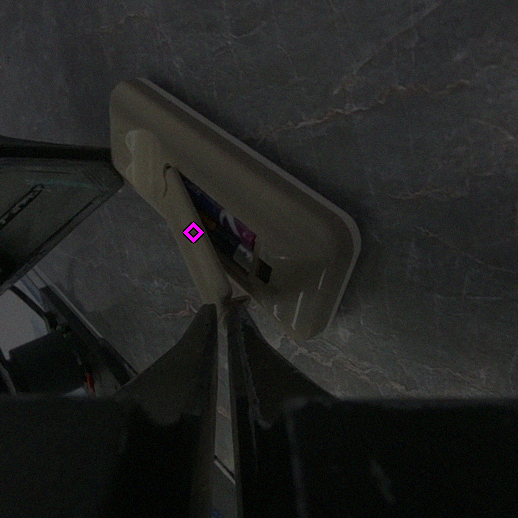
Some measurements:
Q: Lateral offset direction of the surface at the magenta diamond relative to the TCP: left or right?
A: left
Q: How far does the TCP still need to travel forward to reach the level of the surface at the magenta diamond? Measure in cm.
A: 2.9 cm
